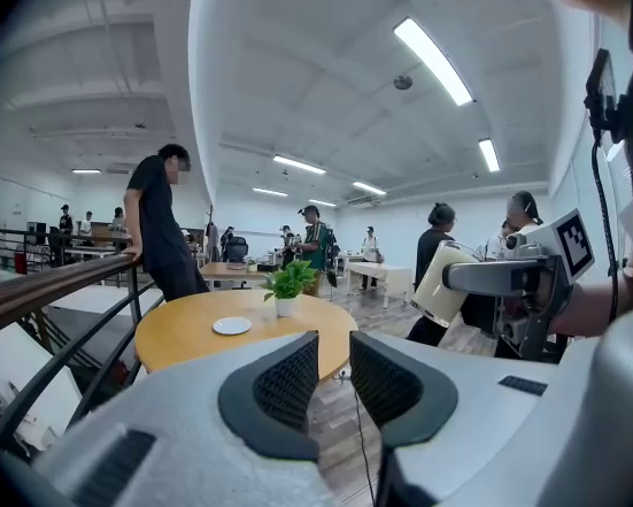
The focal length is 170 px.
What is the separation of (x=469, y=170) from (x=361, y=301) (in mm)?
4438

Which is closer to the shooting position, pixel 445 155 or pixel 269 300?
pixel 269 300

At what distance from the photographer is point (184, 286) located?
0.973 m

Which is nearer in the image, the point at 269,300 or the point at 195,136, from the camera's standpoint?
the point at 269,300

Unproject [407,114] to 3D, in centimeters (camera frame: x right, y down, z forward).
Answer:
(164.9, -262.3, 243.2)

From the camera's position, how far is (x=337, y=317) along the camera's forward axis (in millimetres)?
860

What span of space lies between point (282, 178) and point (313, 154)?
178.6cm

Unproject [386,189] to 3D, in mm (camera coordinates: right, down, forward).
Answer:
(2258, -2105, 5135)

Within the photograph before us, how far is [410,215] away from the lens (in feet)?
16.370

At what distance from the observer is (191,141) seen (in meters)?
1.512

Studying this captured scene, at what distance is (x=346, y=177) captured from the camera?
5062mm

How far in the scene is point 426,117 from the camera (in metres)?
2.387

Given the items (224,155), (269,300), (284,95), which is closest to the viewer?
(269,300)

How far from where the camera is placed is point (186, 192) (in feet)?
16.566

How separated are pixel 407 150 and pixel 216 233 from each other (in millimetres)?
4626

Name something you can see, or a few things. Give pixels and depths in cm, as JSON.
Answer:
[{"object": "held cup", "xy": [434, 297], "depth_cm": 14.8}, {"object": "dish", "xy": [231, 327], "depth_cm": 65.4}]

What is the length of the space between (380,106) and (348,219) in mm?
4660

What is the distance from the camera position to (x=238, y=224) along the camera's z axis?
609.1cm
